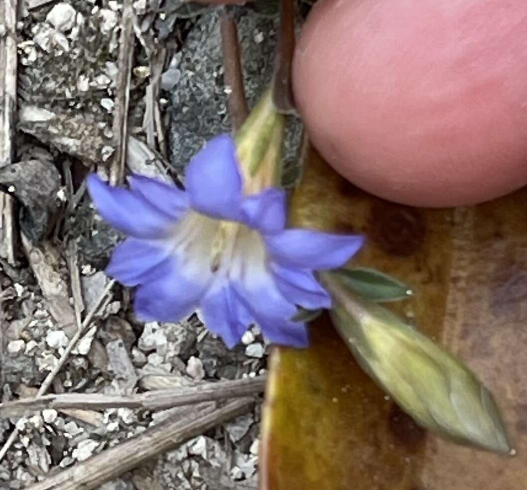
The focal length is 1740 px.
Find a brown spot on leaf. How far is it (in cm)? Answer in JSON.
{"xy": [396, 228], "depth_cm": 11.5}
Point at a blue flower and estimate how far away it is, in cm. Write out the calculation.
Position in the image: (218, 251)
Edge pixels: (89, 191), (329, 299)
Span in pixels = √((329 - 89)² + (299 - 191)²) = 263 px
Real span ≈ 1.6 cm
Distance from the camera = focal length × real span / span in pixels = 1740 × 1.6 / 263 = 10.6 cm
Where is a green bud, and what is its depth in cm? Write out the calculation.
Position in the image: (418, 371)
Edge pixels: (323, 278), (508, 452)
Span in pixels = √((508 - 323)² + (452 - 278)²) = 254 px
Real span ≈ 1.5 cm
Distance from the camera = focal length × real span / span in pixels = 1740 × 1.5 / 254 = 10.3 cm
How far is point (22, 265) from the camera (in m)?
0.136
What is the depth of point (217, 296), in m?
0.105
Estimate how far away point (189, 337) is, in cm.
13.4
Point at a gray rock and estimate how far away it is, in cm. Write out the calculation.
Position in the image: (209, 84)
Edge pixels: (172, 162), (254, 14)
Span in pixels = √((254 - 172)² + (162 - 14)²) = 169 px
Real span ≈ 1.3 cm
Distance from the camera = focal length × real span / span in pixels = 1740 × 1.3 / 169 = 13.4 cm
